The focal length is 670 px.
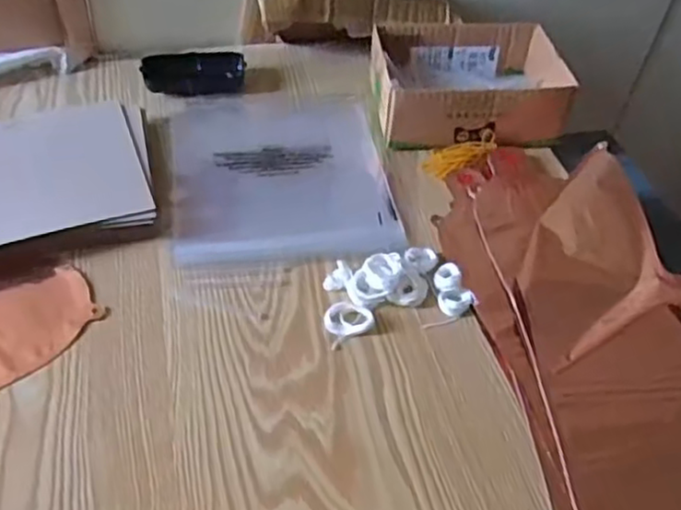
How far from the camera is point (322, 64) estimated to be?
2.526 feet

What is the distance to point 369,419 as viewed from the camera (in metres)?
0.475

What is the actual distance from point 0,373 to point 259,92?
0.409 metres

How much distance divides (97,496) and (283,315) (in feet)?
0.612

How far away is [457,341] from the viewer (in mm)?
526

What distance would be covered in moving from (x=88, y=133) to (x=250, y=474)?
14.65 inches

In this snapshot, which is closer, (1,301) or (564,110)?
(1,301)

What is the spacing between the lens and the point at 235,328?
521mm

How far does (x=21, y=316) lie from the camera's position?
0.513 metres

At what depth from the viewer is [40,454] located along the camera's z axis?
44.3cm

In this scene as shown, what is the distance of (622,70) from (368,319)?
0.651 meters

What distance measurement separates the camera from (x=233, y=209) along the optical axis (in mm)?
602

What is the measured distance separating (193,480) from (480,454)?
19.4 centimetres

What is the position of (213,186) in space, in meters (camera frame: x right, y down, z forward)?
(-0.119, -0.065, 0.618)

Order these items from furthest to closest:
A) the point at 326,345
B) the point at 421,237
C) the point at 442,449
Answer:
1. the point at 421,237
2. the point at 326,345
3. the point at 442,449

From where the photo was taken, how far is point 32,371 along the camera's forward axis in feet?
1.587

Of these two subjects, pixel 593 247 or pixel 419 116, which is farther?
pixel 419 116

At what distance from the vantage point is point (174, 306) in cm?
52.9

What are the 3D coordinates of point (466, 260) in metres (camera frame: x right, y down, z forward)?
(0.108, 0.004, 0.582)

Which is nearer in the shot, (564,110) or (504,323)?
(504,323)

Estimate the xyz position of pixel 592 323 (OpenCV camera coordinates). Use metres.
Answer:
(0.197, 0.053, 0.537)

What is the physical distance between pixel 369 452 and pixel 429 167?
0.309 metres

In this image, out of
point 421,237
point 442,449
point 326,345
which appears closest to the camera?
point 442,449
